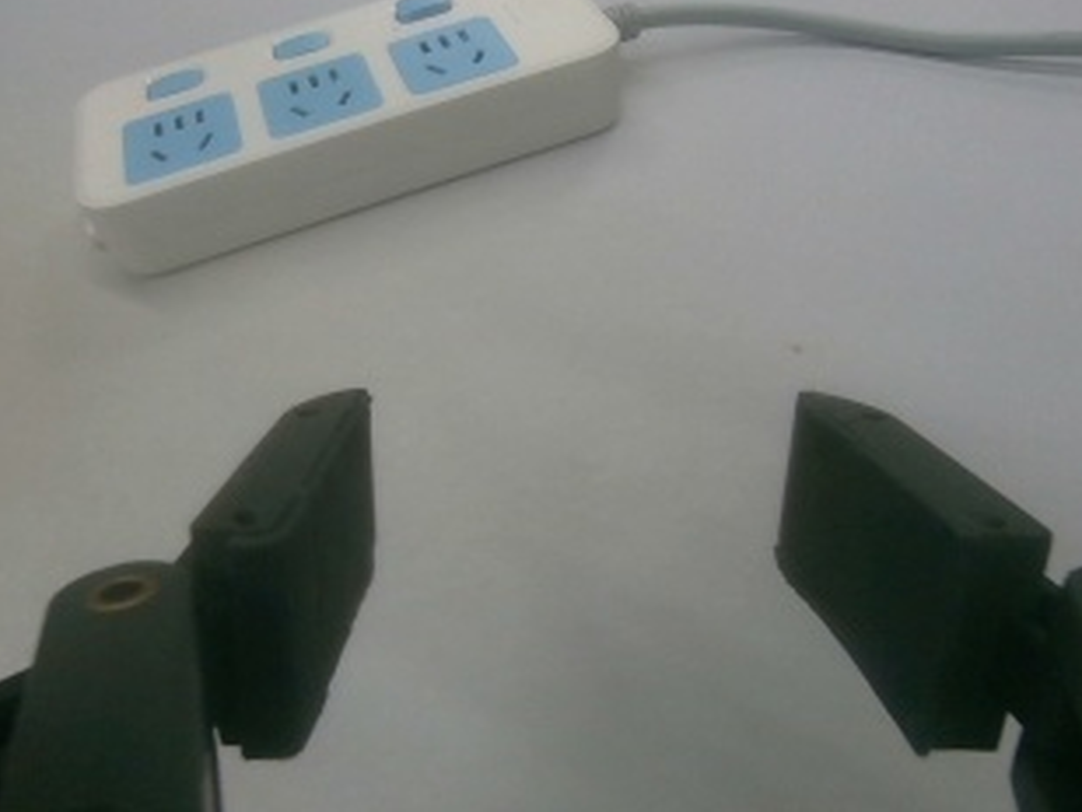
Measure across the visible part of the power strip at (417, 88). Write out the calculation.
True size ≈ 16.4 cm
Opposite edges: (80, 194), (615, 27)
Size in the image = √((615 - 80)² + (194 - 27)²) = 560 px
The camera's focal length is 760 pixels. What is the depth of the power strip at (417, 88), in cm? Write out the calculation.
Distance = focal length × true size / size in the image = 760 × 16.4 / 560 = 22.3 cm
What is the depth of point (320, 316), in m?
0.21
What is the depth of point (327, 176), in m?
0.22
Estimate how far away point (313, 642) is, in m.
0.07
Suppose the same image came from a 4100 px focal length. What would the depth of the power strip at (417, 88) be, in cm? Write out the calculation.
Distance = focal length × true size / size in the image = 4100 × 16.4 / 560 = 120.1 cm
